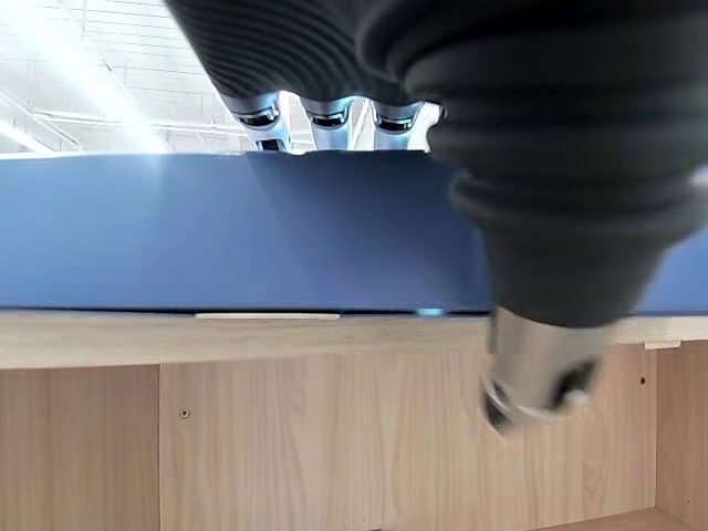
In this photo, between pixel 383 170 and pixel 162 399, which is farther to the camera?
pixel 162 399

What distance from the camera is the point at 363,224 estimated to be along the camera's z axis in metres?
0.104

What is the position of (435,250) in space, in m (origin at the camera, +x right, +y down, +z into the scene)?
(0.022, -0.010, 0.103)

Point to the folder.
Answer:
[220, 239]

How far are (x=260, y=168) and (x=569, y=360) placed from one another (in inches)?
3.56

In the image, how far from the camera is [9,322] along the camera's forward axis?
0.376ft

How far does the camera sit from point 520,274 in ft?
0.233

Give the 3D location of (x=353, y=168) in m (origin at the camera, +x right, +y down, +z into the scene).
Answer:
(-0.002, -0.033, 0.099)

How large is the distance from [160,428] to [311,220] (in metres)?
0.430

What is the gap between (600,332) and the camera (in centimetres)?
7.0

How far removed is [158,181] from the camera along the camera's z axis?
98 millimetres

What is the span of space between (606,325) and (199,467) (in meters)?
0.488

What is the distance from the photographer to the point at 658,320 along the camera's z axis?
0.156 metres

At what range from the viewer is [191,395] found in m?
0.427

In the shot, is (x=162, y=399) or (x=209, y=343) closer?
(x=209, y=343)

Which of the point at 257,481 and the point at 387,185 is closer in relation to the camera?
the point at 387,185

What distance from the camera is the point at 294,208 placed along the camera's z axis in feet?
0.331

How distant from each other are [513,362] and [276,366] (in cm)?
40.6
